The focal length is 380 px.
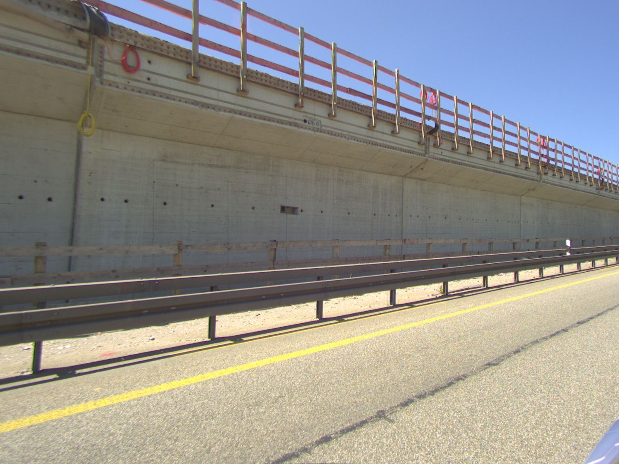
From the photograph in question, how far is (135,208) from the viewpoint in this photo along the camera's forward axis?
823 centimetres

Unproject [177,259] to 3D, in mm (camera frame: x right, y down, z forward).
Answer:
(-2960, 589, 8773)

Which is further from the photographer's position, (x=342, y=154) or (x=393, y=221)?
(x=393, y=221)

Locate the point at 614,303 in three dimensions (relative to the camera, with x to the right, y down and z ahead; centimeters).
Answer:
(630, 142, 773)

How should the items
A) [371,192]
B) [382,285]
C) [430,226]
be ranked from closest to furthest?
[382,285] < [371,192] < [430,226]

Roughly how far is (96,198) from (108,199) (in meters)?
0.22

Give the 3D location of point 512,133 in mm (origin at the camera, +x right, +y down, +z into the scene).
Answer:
(9193, -4282, 16987)

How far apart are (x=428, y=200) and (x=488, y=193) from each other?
15.7 ft

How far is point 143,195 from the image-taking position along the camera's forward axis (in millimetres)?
8353

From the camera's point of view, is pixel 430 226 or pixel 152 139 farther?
pixel 430 226

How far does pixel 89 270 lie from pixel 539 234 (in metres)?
22.2

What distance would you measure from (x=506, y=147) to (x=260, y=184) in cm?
1185

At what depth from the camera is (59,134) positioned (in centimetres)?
756

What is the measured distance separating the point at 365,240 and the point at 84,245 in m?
7.88

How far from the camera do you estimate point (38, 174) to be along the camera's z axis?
7.35m

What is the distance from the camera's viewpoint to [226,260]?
951 centimetres

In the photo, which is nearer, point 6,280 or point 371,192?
point 6,280

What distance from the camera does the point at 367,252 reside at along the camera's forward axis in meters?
12.6

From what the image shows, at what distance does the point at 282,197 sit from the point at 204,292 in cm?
367

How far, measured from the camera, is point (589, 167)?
23397 millimetres

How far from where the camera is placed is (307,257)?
11030 millimetres

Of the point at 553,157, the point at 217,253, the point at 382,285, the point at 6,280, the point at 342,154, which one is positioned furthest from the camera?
the point at 553,157

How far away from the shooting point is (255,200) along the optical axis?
1006 cm
